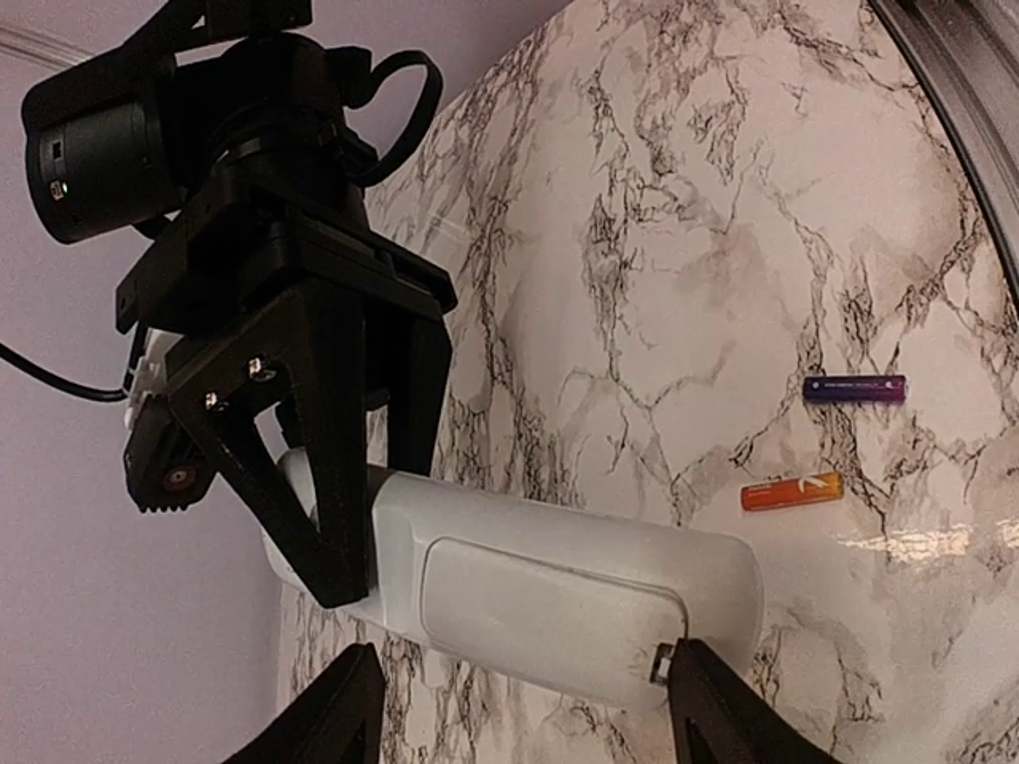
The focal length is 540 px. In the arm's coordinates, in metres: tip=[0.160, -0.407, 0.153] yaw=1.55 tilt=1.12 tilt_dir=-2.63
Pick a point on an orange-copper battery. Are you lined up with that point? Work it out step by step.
Orange-copper battery: at (812, 489)
Spot straight below the gripper: (581, 667)
Error right in the picture ≈ 0.021 m
Error up in the picture ≈ 0.053 m
Picture right, in the arm's axes = (cos(yaw), sin(yaw)) = (cos(1.55), sin(1.55)) = (0.021, 1.000)
Picture up, in the arm's axes = (-sin(yaw), cos(yaw)) = (-1.000, 0.021)
Move = error right × picture right + error up × picture up = 0.021 × (0.021, 1.000) + 0.053 × (-1.000, 0.021) = (-0.053, 0.022) m
New position = tip + move = (0.160, -0.407) + (-0.053, 0.022) = (0.107, -0.385) m
Length of the move = √((-0.053)² + 0.022²) = 0.057 m
Lined up (within 0.02 m)? 0.057 ≥ 0.02, so no
